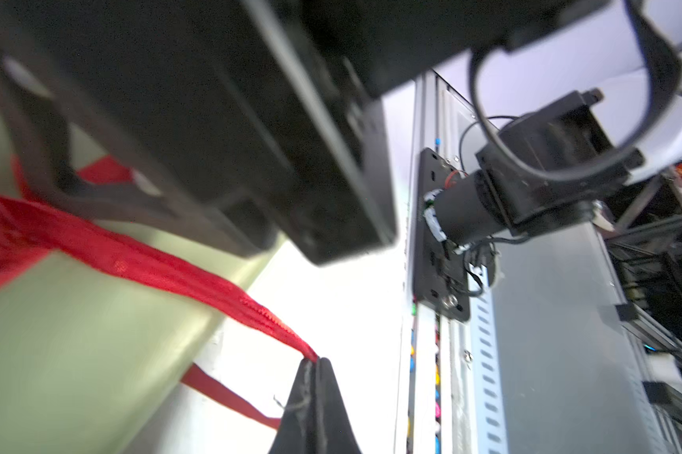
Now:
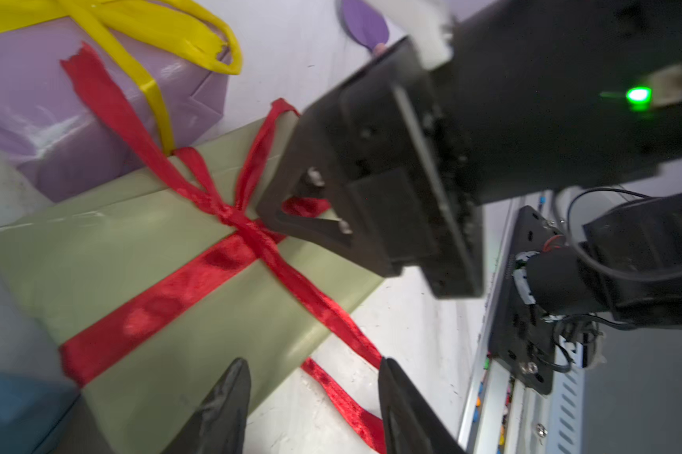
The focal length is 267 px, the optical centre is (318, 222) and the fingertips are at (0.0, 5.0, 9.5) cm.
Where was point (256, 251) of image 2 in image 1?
[44, 237]
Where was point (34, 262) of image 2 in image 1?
out of view
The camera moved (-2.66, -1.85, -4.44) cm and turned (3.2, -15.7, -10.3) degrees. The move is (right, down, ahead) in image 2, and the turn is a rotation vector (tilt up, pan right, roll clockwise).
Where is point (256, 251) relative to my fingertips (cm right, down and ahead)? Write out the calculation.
Same point in image 1: (44, 237)
Lens distortion: small
Corrected for the turn = (44, 237) rotated by (-3.2, 15.7, 10.3) degrees = (164, 214)
Parallax in x = 164 - 256 = -92 px
Pixels from centre = 164 - 318 = -154 px
Depth = (focal length * move right - pixels from centre * move ahead) / parallax = (267 * (-2.66) - (-154) * (-4.44)) / (-92) = (-710.22 - 683.76) / (-92) = -1393.98 / (-92) = 15.2 cm
Right of the camera = (x - centre x) * depth / focal length = (256 - 318) * 15.2 / 267 = -3.5 cm
Down from the camera = (y - centre y) * depth / focal length = (251 - 222) * 15.2 / 267 = 1.7 cm
Offset = (right, down, depth) - fingertips = (-3.5, 1.7, 15.2) - (0.0, 5.0, 9.5) = (-3.5, -3.3, 5.7) cm
Is that point where the fingertips would close? no
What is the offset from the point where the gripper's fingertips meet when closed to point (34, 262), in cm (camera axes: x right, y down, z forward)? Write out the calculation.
Same point in image 1: out of view, so can't triangulate
Depth ~ 11.4 cm
Right of the camera = (x - centre x) * depth / focal length = (34 - 318) * 11.4 / 267 = -12.1 cm
Down from the camera = (y - centre y) * depth / focal length = (262 - 222) * 11.4 / 267 = 1.7 cm
Offset = (right, down, depth) - fingertips = (-12.1, 1.7, 11.4) - (0.0, 5.0, 9.5) = (-12.1, -3.3, 1.9) cm
Is that point where the fingertips would close? no
